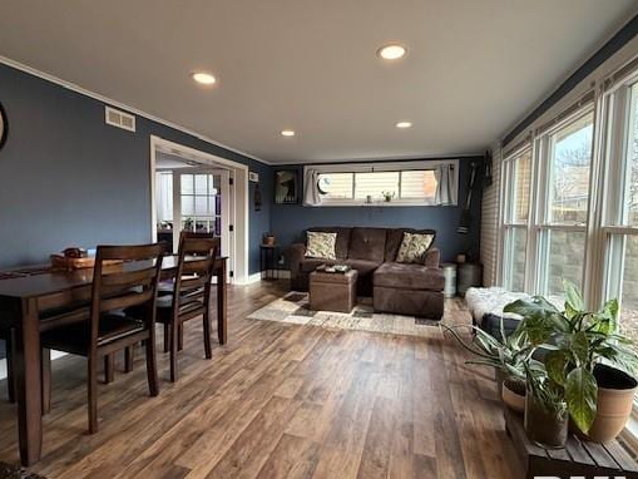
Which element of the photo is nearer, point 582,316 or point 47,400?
point 582,316

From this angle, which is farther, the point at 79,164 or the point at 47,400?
the point at 79,164

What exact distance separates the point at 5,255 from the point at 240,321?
2.00 metres

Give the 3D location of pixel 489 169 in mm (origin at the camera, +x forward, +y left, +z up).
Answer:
(4573, -2473, 1012)

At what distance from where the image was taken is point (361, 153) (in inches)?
202

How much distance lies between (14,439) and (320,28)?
269 cm

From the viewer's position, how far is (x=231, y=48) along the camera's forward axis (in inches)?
79.2

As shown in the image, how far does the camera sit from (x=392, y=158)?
541 cm

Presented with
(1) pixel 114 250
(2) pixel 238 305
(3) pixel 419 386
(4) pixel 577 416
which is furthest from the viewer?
(2) pixel 238 305

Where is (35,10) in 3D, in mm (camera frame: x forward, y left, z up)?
(1706, 1500, 1214)

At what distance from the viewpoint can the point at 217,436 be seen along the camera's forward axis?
167 cm

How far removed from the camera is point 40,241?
8.37ft

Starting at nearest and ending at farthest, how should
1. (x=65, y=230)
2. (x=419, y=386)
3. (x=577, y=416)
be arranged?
1. (x=577, y=416)
2. (x=419, y=386)
3. (x=65, y=230)

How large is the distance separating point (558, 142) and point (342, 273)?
98.9 inches

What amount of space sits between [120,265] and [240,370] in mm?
1128

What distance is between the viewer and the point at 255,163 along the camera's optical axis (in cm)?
570

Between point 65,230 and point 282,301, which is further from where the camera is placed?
point 282,301

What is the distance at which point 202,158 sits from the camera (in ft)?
14.3

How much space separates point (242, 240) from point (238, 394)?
3581 mm

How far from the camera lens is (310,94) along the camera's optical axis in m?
2.76

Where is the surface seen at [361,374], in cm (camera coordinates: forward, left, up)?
(237, -32, -100)

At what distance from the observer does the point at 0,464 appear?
4.75 feet

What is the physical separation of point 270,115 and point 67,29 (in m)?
1.77
